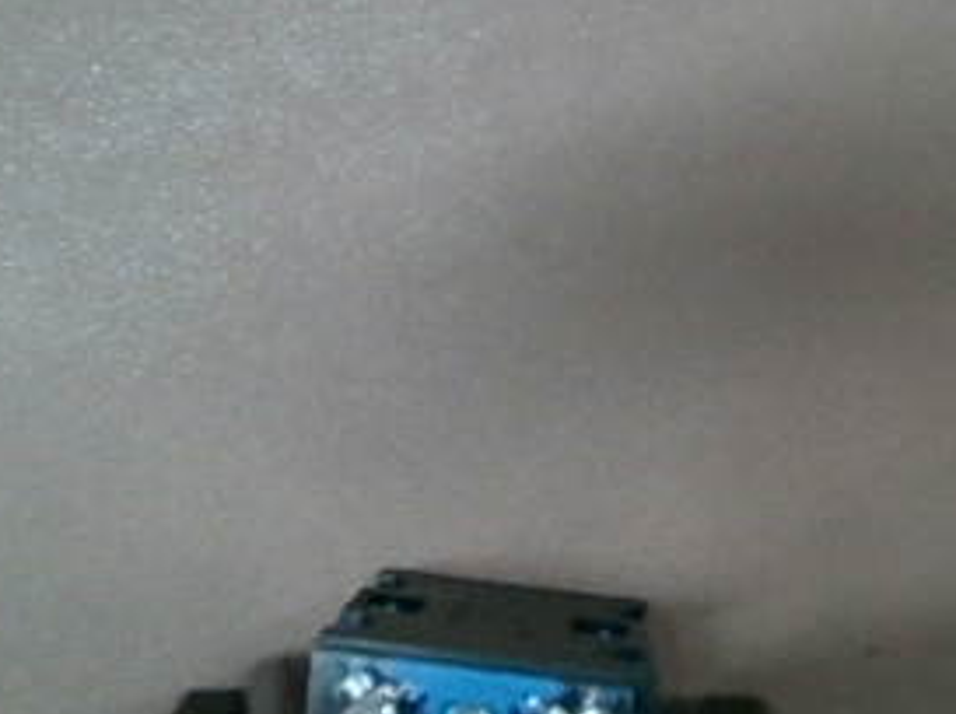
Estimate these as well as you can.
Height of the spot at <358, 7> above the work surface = 0.0 cm.
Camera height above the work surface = 15.7 cm.
